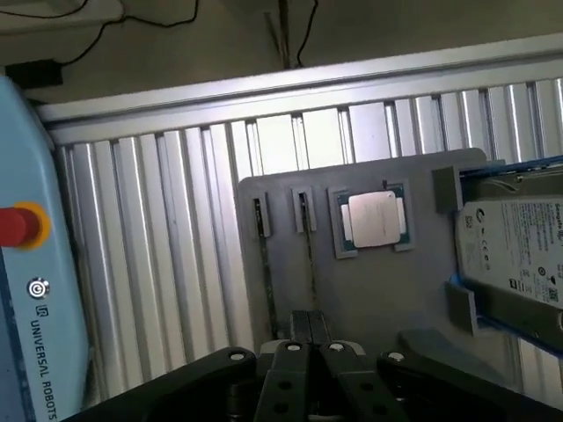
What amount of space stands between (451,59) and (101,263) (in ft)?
1.145

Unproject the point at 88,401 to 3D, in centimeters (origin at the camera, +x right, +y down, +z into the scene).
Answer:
(-17.1, 16.5, 30.3)

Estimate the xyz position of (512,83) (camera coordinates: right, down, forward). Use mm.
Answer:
(198, -112, 293)

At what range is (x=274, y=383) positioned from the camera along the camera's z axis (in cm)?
8.5

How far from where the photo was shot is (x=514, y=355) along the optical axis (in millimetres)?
295

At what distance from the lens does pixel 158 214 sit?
0.993ft

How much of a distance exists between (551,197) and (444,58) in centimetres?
16.8

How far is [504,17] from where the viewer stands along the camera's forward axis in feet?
3.675

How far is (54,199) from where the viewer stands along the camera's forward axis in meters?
0.267

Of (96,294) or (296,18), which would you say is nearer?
(96,294)

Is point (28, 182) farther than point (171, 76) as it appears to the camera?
No

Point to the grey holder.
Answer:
(369, 298)

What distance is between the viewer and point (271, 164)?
29.8cm

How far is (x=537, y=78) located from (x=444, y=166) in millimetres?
112

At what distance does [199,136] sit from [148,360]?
7.96 inches

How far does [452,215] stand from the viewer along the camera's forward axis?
28.5cm

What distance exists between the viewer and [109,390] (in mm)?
304

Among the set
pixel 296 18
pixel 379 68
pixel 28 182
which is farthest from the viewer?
pixel 296 18
